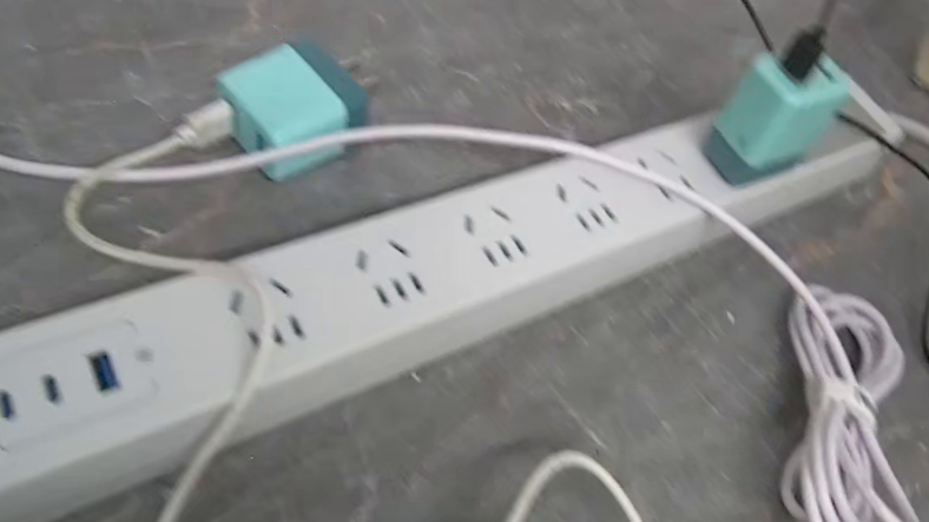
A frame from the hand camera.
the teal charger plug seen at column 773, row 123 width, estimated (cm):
3.8
